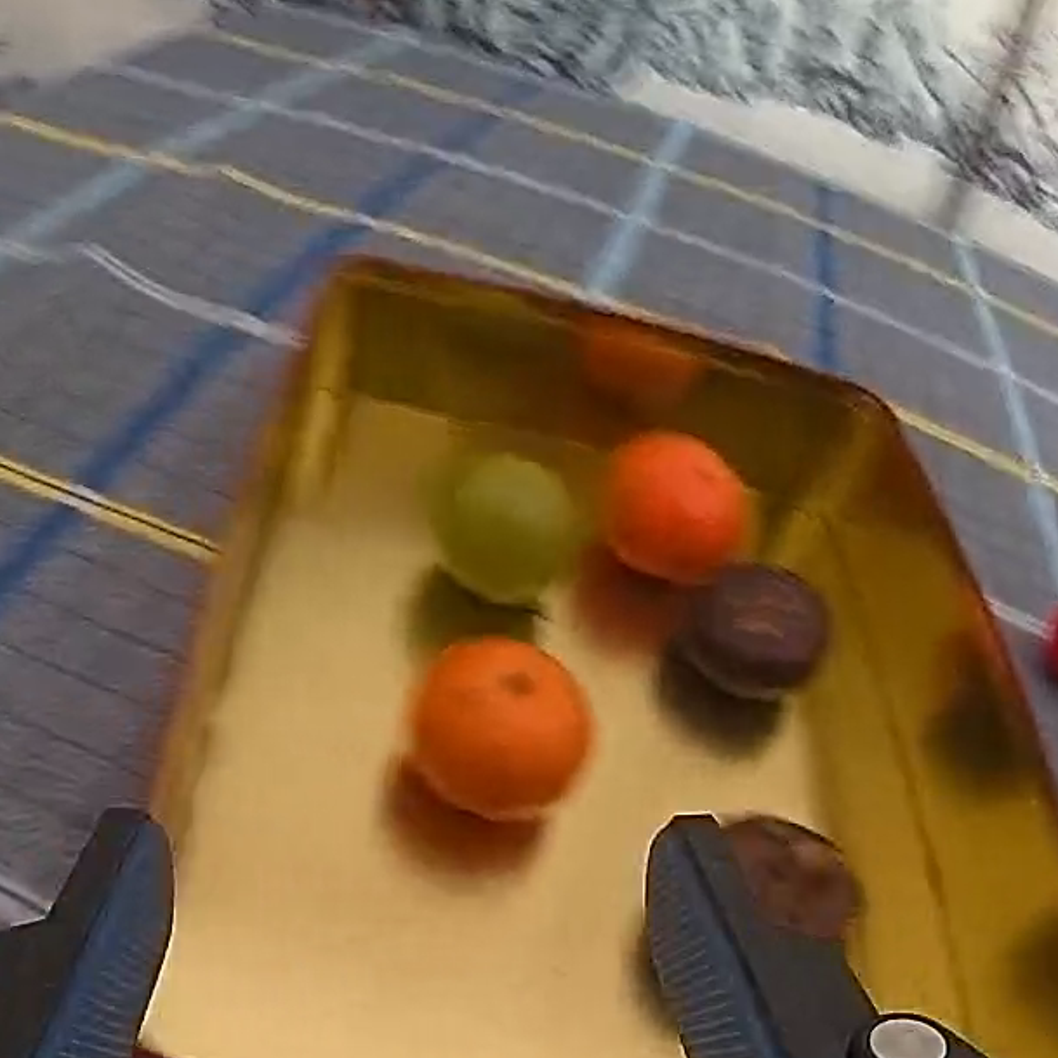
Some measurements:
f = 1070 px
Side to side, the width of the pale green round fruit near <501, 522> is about 3.8 cm.
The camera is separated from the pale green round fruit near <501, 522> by 25.7 cm.
